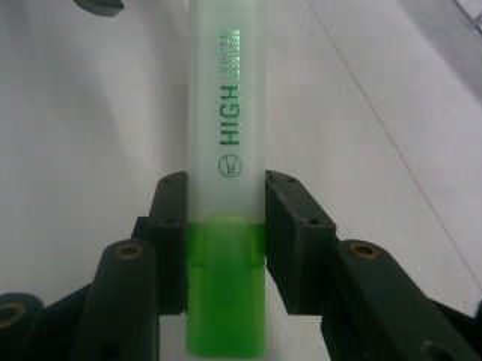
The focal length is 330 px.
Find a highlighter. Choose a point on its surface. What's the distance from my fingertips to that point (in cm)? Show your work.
Where the fingertips would meet: at (222, 199), depth ≈ 11.2 cm
Highlighter: at (226, 260), depth ≈ 8.0 cm
Ahead = object depth - fingertip depth = 8.0 - 11.2 = -3.2 cm
Right of the fingertips ≈ -0.1 cm
Down from the fingertips ≈ 1.3 cm
Total distance = sqrt(ahead^2 + right^2 + down^2) = sqrt((-3.2)^2 + (-0.1)^2 + 1.3^2) = 3.5 cm
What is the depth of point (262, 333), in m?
0.08
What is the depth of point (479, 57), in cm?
16.3
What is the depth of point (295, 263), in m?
0.07
